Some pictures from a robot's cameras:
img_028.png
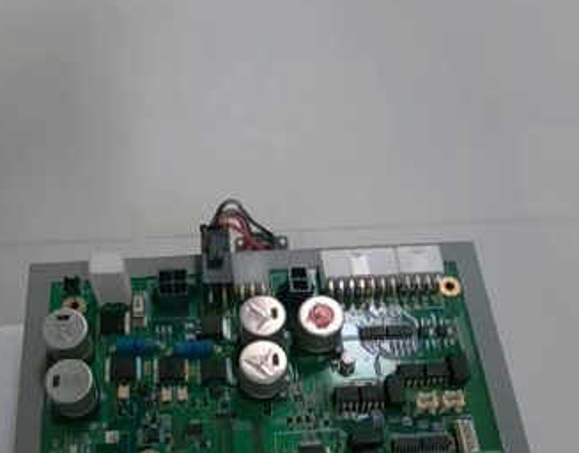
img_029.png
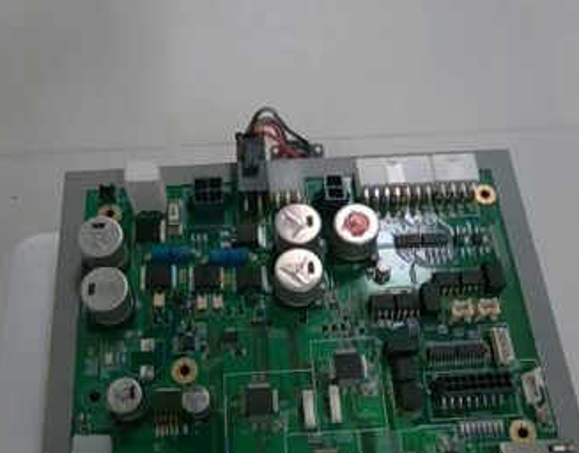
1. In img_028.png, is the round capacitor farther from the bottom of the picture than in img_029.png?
no
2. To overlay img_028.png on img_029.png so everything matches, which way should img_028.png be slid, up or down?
up
